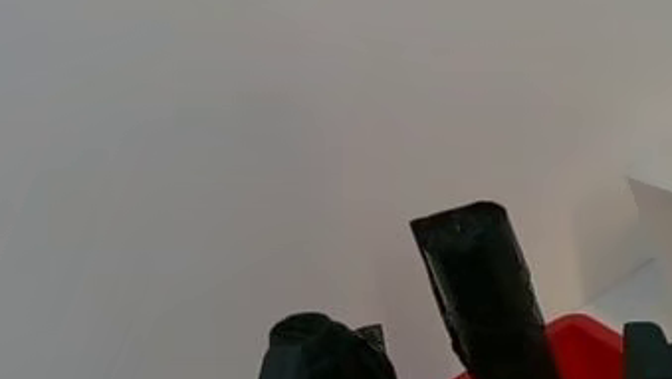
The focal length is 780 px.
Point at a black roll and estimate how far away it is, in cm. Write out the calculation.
Pixel: (470, 249)
Opposite edges: (469, 370), (548, 344)
Size in pixels = sqrt((548 - 469)^2 + (370 - 344)^2) = 83 px
Physical size ≈ 4.1 cm
Depth = focal length * physical size / size in pixels = 780 * 4.1 / 83 = 38.5 cm
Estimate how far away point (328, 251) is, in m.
0.48
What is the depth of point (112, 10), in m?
0.41
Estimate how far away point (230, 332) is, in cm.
45.6
